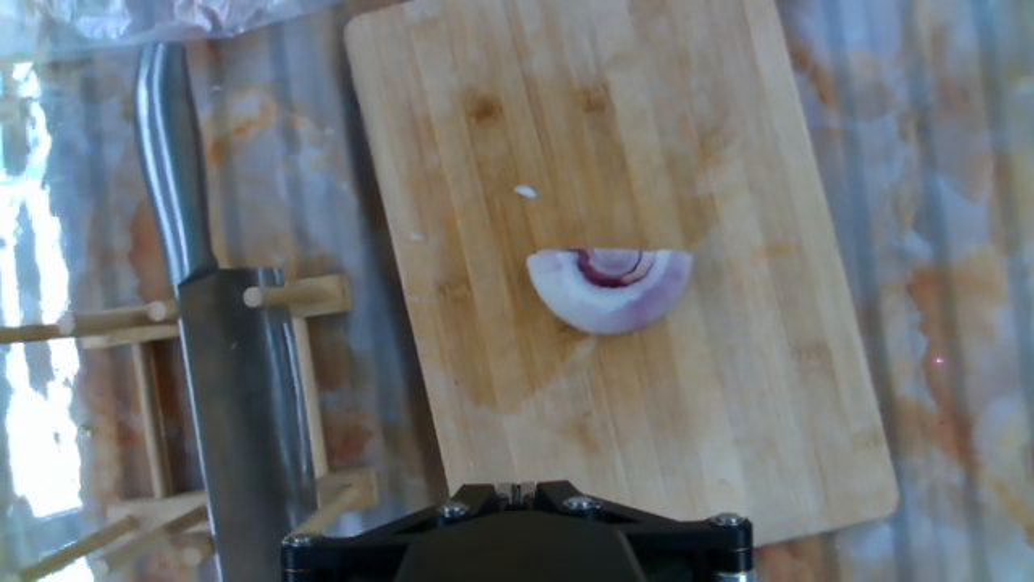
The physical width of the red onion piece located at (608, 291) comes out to 4.5cm.
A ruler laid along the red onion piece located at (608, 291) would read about 7.7cm.
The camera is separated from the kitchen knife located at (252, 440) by 38.7cm.
